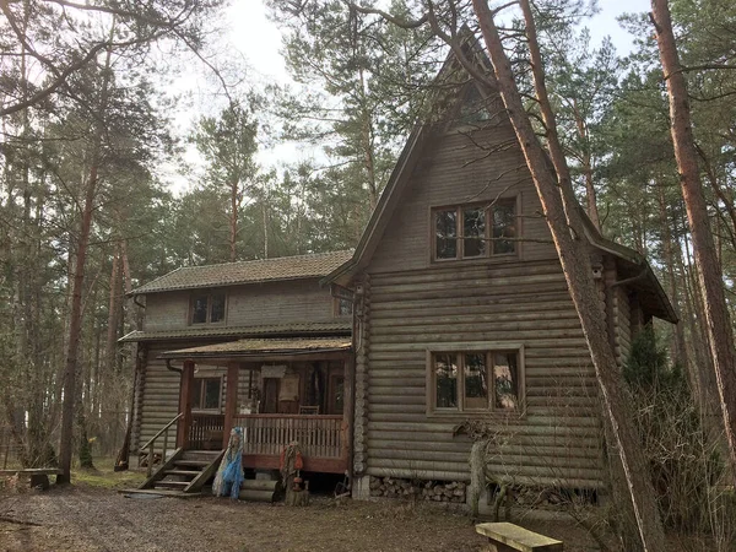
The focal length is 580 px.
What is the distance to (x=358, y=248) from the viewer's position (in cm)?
1407

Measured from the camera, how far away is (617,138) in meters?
15.8

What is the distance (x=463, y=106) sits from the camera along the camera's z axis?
13.5 metres

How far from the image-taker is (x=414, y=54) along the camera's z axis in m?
10.6

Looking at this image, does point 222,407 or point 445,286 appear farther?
point 222,407

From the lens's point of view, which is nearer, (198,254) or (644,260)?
(644,260)

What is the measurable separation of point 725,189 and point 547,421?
1433cm

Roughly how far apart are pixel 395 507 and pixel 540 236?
6774mm

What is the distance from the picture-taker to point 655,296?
15.1 m

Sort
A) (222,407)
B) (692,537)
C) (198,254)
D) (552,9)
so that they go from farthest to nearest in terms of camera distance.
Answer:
(198,254), (222,407), (552,9), (692,537)

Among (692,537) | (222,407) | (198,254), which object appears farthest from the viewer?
(198,254)

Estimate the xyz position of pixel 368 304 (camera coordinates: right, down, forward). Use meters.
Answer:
(0.02, 0.71, 14.30)

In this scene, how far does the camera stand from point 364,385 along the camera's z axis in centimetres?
1384

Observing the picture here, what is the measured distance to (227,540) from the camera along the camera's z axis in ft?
32.5

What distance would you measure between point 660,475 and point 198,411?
1574 cm

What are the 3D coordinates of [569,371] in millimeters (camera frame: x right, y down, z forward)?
(4167, 1963, 11961)

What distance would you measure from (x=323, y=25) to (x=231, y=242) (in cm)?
2221

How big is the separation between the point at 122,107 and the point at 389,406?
338 inches

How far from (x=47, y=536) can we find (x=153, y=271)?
2730 centimetres

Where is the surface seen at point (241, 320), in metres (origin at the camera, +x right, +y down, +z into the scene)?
(-4.48, 1.58, 20.45)

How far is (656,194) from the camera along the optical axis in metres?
24.0

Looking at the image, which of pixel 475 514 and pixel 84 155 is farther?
pixel 84 155

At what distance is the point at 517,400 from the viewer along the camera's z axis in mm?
12352
